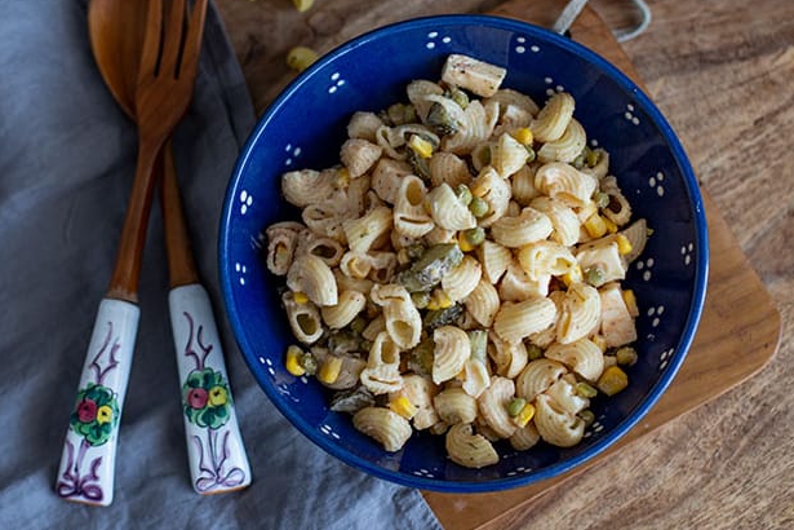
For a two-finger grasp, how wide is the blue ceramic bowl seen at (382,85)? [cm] about 22.1 centimetres
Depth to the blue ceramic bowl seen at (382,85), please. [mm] about 703 millimetres
